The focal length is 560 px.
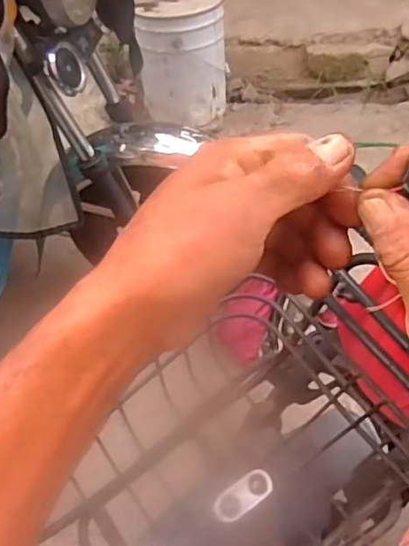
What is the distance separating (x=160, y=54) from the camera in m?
1.736

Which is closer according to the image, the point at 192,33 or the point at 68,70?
the point at 68,70

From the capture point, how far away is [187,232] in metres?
0.228

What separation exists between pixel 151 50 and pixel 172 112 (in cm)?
19.6

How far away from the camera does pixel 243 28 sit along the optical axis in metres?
2.214

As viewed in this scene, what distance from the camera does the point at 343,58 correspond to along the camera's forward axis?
6.836ft

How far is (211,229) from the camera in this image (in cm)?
22.6

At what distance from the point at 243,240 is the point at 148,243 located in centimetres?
4.0

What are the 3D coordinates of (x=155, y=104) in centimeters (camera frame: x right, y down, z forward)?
(-16.4, -56.2, 188.7)

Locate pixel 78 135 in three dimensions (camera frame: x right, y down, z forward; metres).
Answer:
(-0.219, -0.238, 0.980)

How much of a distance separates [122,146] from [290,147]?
871mm

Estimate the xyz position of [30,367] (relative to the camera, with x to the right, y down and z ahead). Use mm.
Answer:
(-76, 42, 245)

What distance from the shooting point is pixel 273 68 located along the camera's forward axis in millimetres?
2005

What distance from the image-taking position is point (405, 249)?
0.237 metres

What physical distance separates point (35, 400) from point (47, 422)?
0.012 meters

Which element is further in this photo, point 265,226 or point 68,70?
point 68,70

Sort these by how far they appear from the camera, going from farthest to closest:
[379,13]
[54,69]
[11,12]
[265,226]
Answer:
[379,13] > [54,69] > [11,12] > [265,226]

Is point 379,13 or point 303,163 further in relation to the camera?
point 379,13

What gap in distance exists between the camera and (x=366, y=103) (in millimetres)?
2105

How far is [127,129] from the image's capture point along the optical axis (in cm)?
108.7

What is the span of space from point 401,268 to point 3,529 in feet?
0.702

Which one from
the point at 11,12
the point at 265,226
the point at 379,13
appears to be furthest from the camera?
the point at 379,13

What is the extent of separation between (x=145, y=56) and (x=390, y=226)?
5.471 feet
